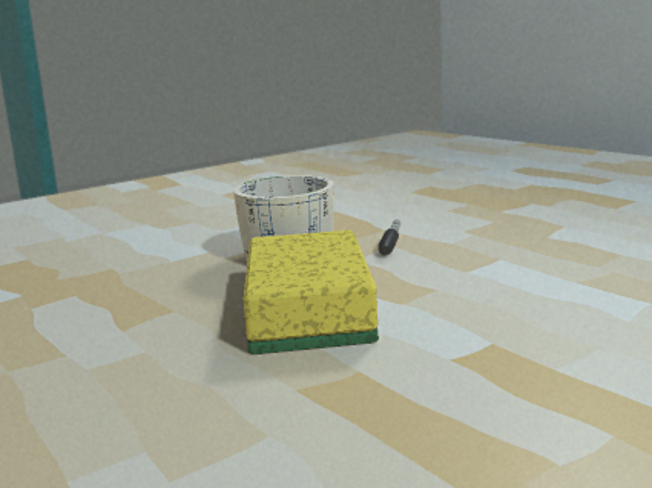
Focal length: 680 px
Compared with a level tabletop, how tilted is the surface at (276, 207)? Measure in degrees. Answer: 88
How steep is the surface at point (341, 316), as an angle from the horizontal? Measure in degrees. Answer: 90
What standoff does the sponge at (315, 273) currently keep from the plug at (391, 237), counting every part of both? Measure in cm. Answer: 3.4
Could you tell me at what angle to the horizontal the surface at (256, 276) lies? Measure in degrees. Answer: 2
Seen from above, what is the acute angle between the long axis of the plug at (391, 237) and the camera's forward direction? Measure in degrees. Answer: 15
